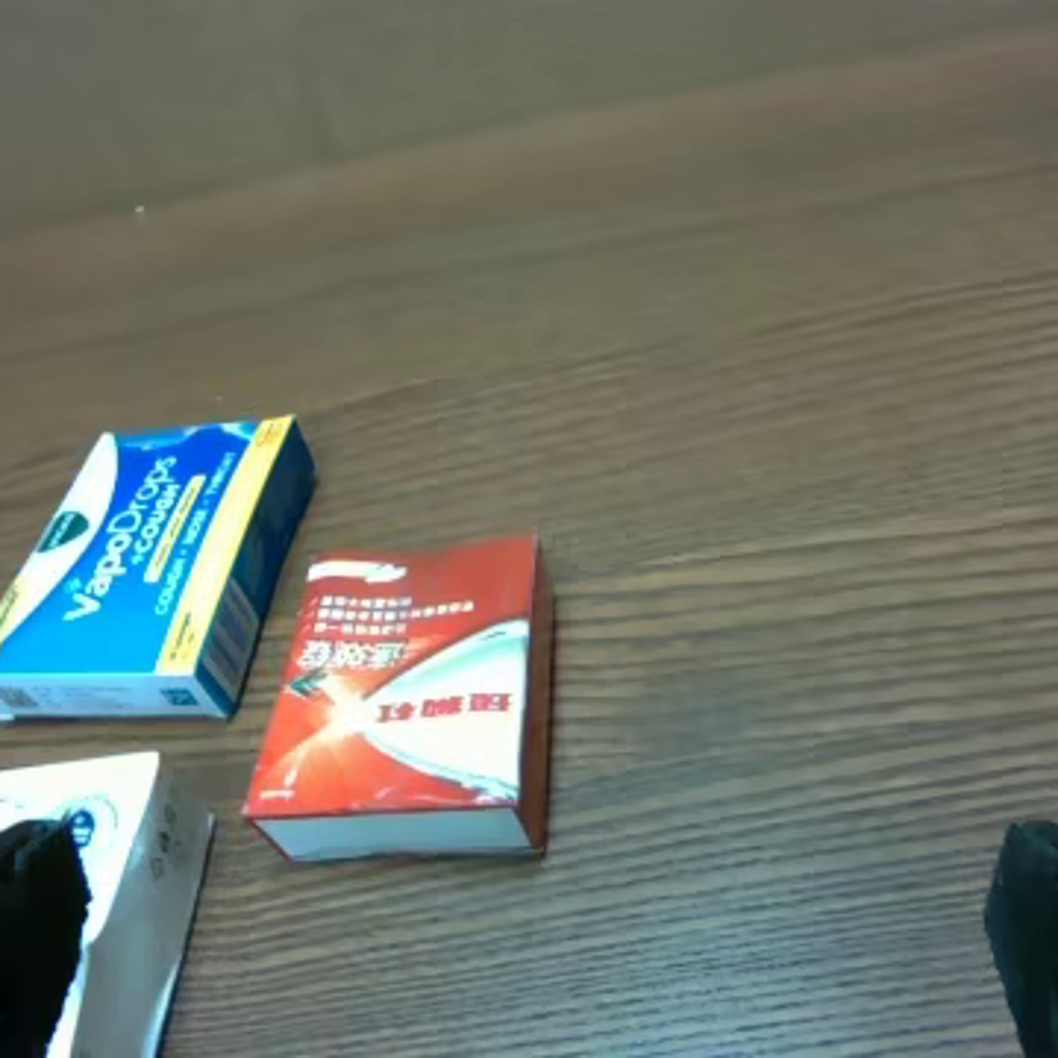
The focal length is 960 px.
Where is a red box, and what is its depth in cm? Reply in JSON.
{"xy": [404, 762], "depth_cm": 23.7}
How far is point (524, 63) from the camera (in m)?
0.552
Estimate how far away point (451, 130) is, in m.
0.577
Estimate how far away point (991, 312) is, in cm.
36.3
